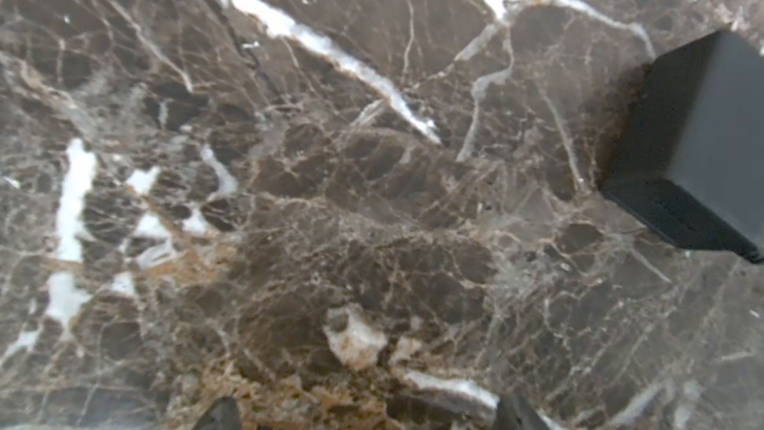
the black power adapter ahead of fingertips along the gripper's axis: 4 cm
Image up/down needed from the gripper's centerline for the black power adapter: up
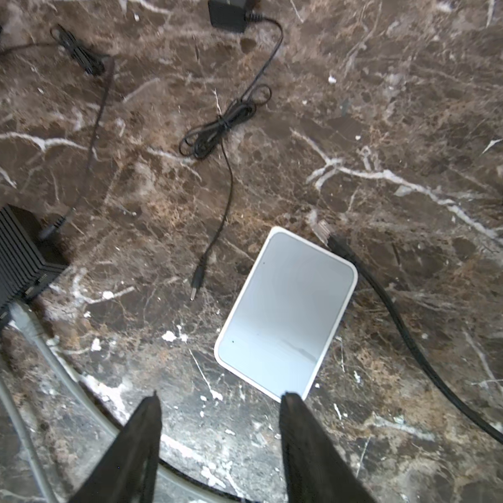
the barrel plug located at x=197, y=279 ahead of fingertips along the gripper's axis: 14 cm
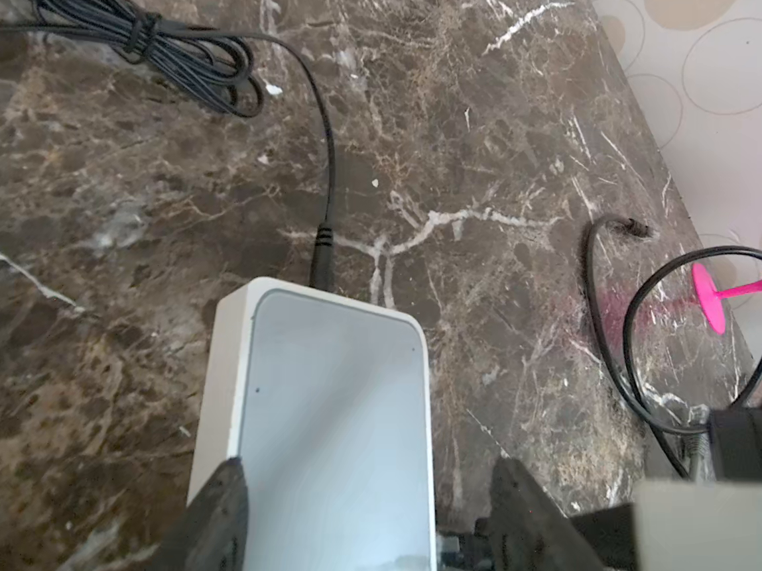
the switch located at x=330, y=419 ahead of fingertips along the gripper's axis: 3 cm
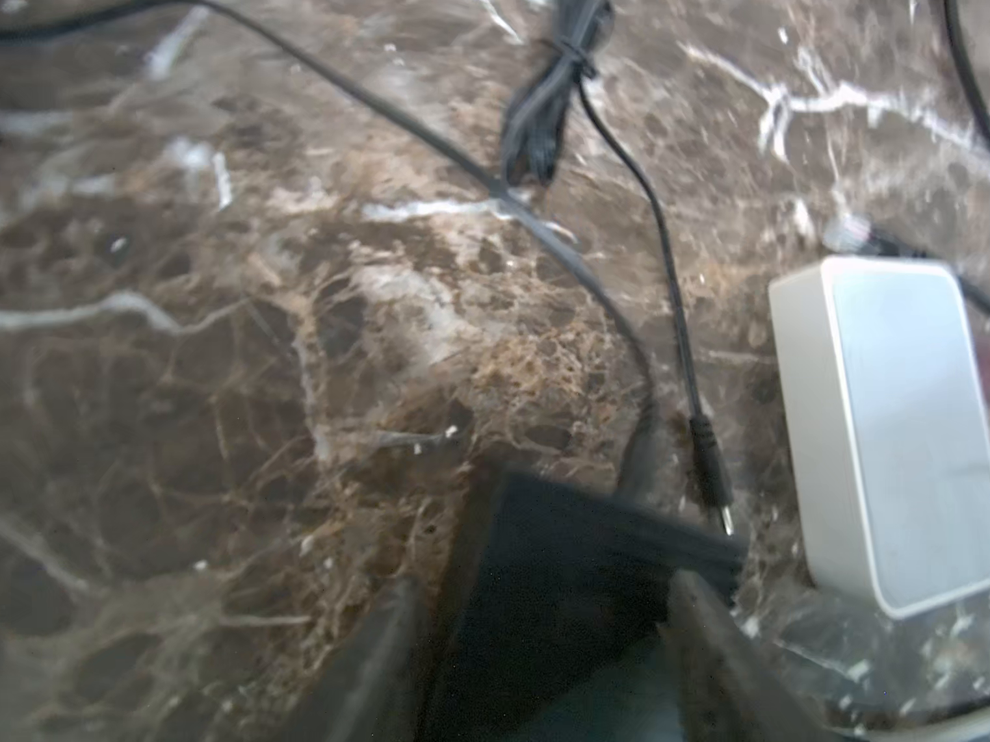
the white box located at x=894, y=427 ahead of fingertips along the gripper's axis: 5 cm
